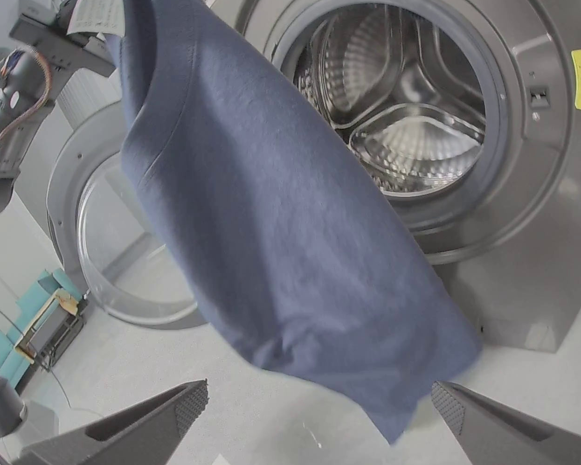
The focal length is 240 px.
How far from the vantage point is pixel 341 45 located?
0.48 meters

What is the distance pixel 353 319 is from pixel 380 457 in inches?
15.35

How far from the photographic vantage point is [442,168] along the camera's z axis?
0.49 meters

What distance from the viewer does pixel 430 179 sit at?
19.96 inches

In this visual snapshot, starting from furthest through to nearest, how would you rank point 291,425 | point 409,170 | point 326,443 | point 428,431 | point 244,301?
1. point 409,170
2. point 291,425
3. point 326,443
4. point 428,431
5. point 244,301

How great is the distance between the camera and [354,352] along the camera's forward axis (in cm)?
18.4

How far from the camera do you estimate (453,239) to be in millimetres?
300

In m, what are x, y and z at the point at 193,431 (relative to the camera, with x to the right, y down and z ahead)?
(-0.294, 0.559, 0.536)

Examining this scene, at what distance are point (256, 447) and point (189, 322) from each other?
0.35m

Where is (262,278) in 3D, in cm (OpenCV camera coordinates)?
(-2.1, 3.4, 17.8)

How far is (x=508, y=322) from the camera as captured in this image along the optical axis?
302 millimetres

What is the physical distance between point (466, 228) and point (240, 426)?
0.66 meters

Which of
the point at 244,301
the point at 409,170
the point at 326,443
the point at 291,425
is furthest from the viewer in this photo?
the point at 409,170

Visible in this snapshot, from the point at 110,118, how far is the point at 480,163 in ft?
1.70

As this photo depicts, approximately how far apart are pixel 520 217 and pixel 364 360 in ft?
0.82

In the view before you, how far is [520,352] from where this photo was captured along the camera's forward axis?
1.038ft

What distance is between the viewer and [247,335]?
0.598 feet

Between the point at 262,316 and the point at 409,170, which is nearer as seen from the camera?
the point at 262,316

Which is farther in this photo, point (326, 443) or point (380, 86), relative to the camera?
point (380, 86)

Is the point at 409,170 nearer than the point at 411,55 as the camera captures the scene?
No

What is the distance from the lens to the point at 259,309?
184 millimetres

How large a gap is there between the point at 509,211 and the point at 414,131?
0.35 m

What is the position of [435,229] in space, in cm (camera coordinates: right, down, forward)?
(20.7, -0.8, 31.2)
